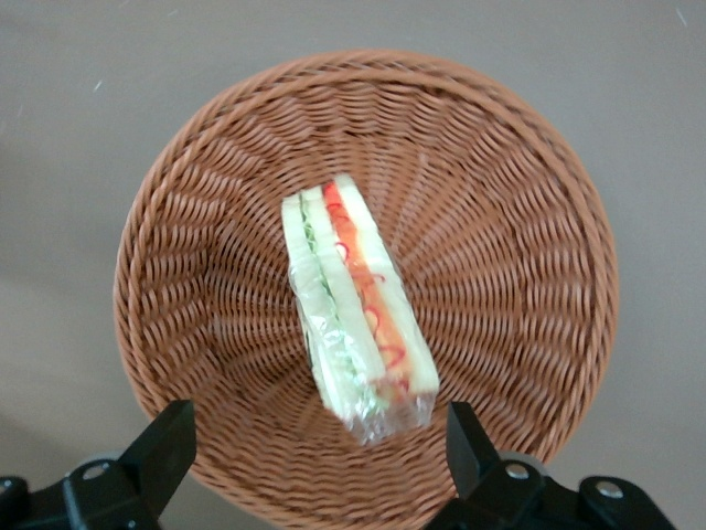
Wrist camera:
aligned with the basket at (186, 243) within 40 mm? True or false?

False

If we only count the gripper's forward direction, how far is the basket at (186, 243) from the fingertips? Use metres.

~0.118 m

